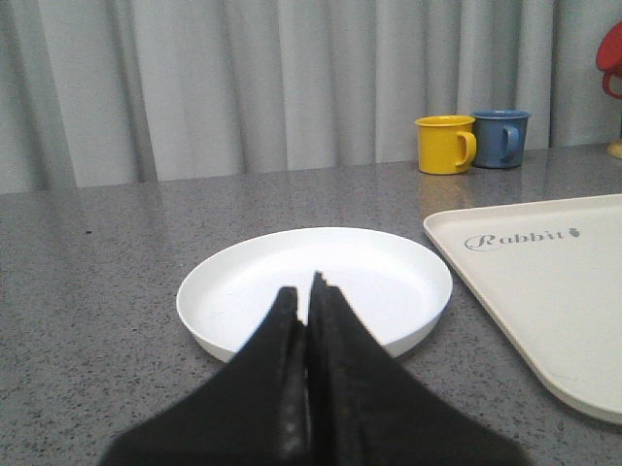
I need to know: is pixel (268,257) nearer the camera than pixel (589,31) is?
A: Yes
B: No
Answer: A: Yes
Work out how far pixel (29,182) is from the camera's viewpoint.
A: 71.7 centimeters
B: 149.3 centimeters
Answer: A: 71.7 centimeters
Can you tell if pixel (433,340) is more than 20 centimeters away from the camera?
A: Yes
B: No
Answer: A: Yes
